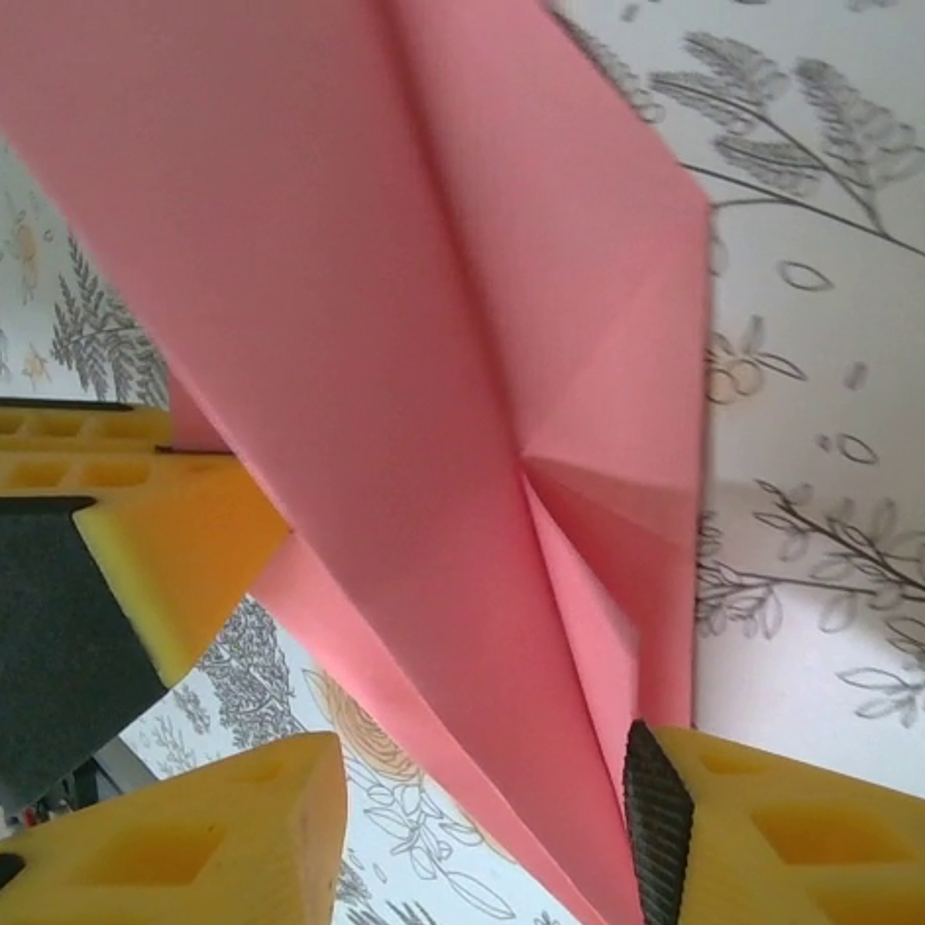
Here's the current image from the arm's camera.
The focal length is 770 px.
[request] What's the image-vertical offset of the pink-red paper at (403,246) from the gripper's line in the wrist camera?
[reply] 5.2 centimetres up
[request] Quick check: fingertips to the orange flower at (360,731), along the approach axis, how far?
[reply] 8.0 centimetres
[request] Where does the orange flower at (360,731) sit, left or right, with respect to the gripper?
[reply] left
[request] In this wrist-cam shot, is the pink-red paper at (403,246) right of the fingers? Write 1 for yes and 0 for no.
[reply] 0
[request] Would the gripper still be short of the pink-red paper at (403,246) after advancing 2.3 centimetres in the direction it points? Write 1 for yes and 0 for no.
[reply] 1
